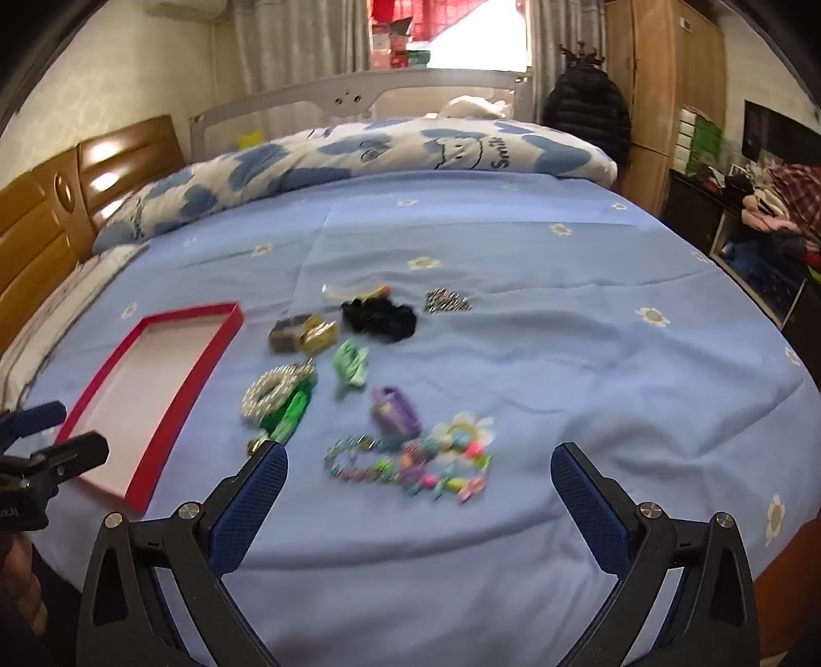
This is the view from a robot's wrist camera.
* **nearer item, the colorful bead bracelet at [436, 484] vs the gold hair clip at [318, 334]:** the colorful bead bracelet
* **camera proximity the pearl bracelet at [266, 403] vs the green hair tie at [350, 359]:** the pearl bracelet
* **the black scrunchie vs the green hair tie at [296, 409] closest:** the green hair tie
